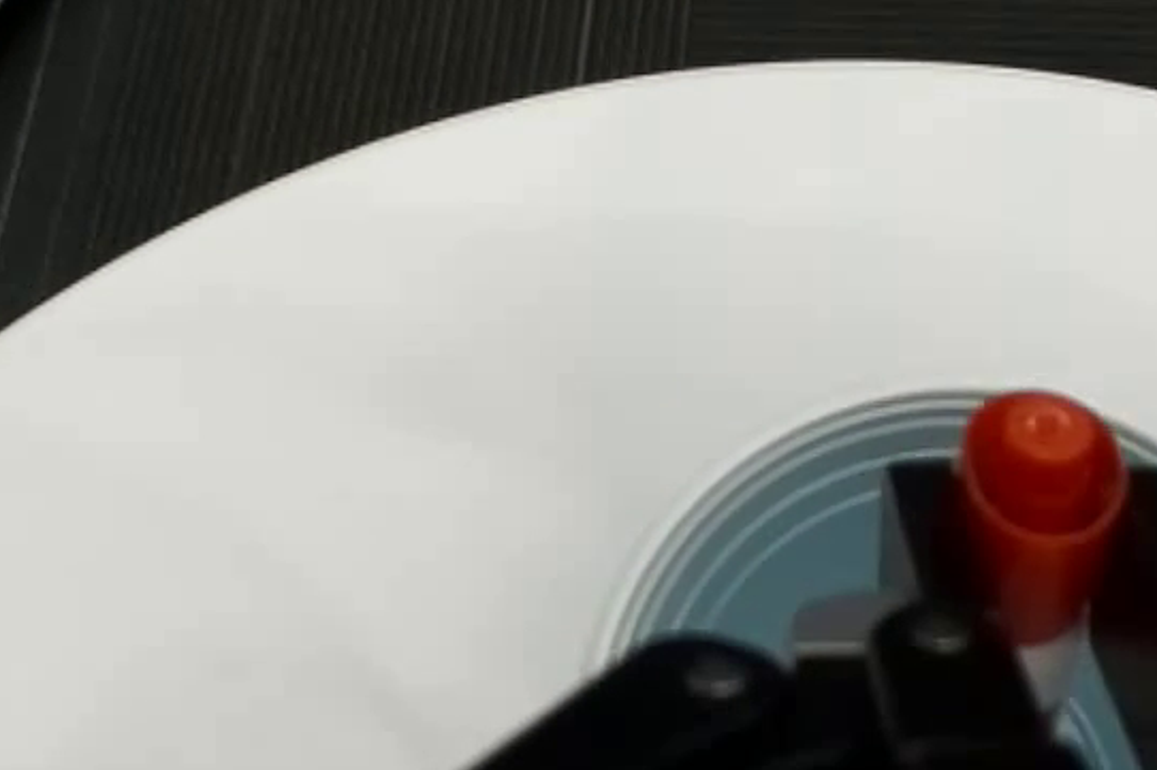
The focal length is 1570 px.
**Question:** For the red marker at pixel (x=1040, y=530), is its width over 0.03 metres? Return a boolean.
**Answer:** False

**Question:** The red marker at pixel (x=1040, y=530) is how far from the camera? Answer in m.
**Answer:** 0.152

